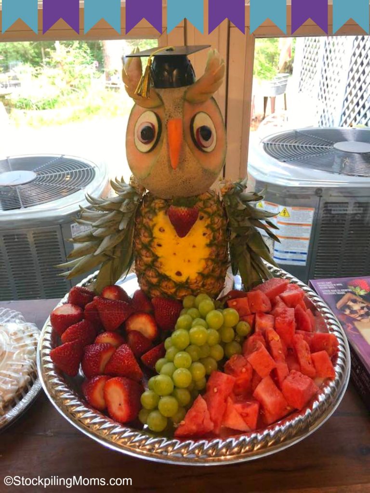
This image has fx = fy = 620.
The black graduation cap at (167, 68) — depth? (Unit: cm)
72.9 centimetres
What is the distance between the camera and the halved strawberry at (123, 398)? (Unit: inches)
29.2 inches
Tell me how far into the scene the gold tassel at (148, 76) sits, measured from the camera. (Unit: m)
0.717 metres
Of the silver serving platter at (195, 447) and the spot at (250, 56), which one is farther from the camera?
the spot at (250, 56)
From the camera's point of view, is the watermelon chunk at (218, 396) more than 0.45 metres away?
yes
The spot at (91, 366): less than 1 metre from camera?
yes
